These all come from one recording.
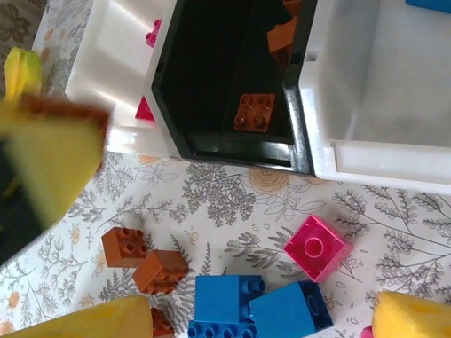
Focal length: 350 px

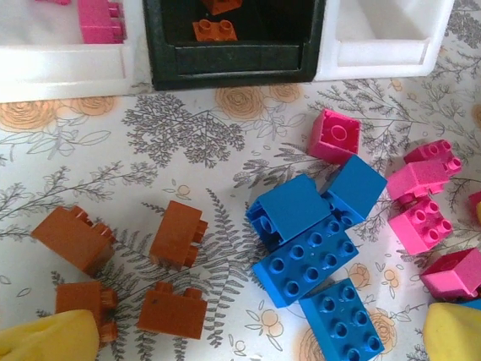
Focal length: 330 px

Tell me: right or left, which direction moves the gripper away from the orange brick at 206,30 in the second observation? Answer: right
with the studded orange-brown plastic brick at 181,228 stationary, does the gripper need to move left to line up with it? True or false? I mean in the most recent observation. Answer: true
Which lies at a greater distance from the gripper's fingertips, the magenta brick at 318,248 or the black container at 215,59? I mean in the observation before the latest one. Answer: black container
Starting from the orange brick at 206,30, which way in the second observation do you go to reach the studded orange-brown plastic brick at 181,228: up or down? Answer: down
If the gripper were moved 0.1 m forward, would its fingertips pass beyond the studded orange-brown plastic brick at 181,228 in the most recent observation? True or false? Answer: true
